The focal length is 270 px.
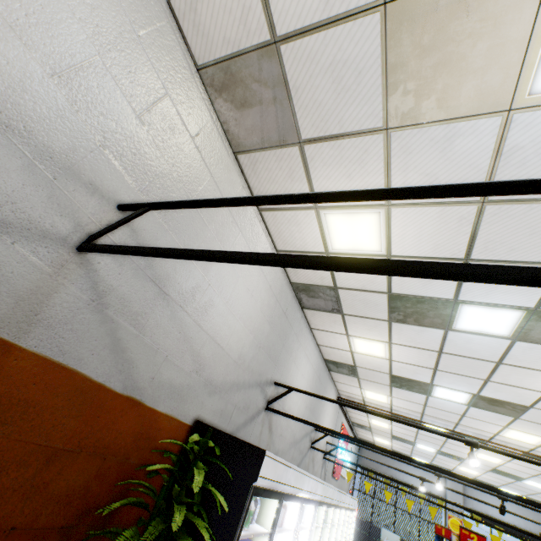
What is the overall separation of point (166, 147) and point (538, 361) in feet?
20.4

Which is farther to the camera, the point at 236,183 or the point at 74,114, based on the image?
the point at 236,183

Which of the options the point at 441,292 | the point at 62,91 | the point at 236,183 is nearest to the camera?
the point at 62,91

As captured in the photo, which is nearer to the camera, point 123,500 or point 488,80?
point 123,500

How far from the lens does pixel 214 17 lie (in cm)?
235

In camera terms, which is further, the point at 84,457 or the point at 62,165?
the point at 84,457

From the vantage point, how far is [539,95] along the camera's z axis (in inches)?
79.0

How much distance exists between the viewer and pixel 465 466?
11547mm

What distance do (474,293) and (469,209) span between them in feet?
4.95

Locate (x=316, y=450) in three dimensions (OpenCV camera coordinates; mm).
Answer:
(1339, 5244, 7859)

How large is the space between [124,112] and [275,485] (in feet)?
12.8

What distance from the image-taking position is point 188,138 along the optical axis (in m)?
2.71

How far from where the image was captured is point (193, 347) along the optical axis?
301 centimetres

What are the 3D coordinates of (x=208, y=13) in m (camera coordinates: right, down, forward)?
(-0.54, -2.22, 2.34)

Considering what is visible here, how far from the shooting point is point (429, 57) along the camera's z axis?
6.75 feet

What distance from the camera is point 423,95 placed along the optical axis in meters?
2.25

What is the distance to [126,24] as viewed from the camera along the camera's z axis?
82.1 inches

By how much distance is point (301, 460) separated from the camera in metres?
6.68

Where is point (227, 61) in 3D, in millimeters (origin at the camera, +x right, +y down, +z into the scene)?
(-407, -1994, 2578)

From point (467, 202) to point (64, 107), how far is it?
356 cm

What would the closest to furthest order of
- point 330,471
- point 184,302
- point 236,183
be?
1. point 184,302
2. point 236,183
3. point 330,471

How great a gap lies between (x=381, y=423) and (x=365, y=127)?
11823 millimetres

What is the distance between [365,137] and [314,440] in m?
7.78
